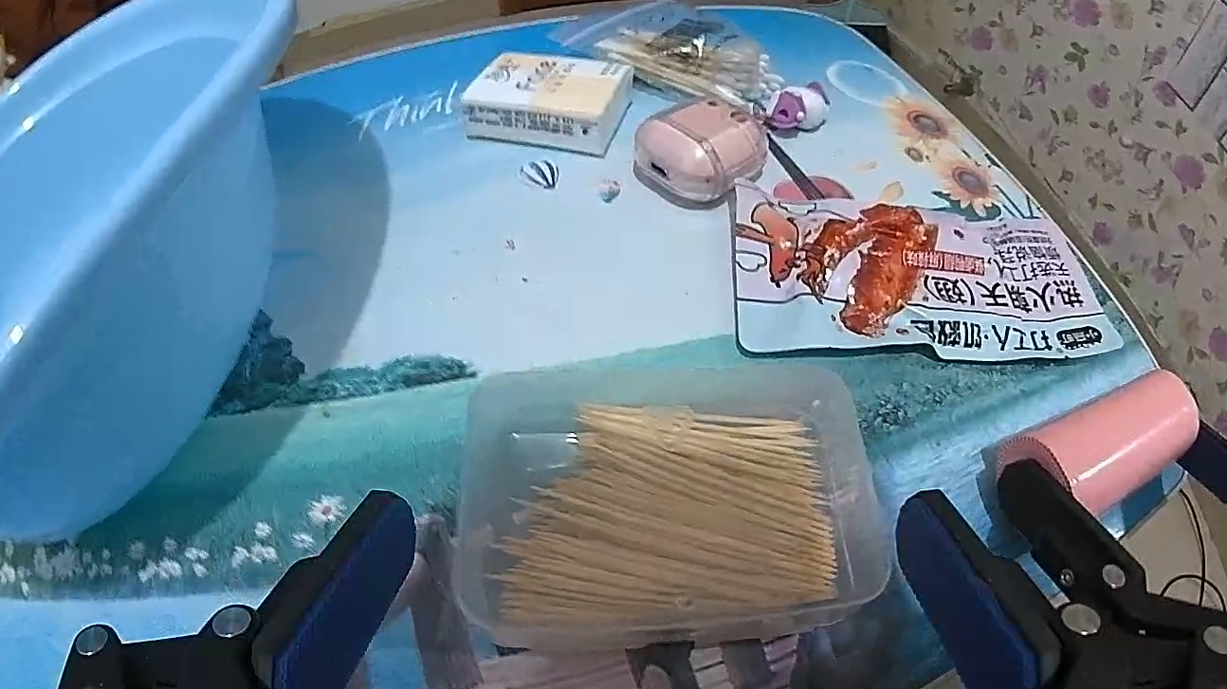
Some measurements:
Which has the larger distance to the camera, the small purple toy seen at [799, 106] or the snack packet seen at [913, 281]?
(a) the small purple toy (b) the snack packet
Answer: (a) the small purple toy
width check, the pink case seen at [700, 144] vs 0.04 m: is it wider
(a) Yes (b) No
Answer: (a) Yes
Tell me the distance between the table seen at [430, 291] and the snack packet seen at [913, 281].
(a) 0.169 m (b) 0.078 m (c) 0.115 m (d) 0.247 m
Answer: (a) 0.169 m
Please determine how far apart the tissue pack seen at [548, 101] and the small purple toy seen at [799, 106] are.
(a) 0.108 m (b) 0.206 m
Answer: (a) 0.108 m
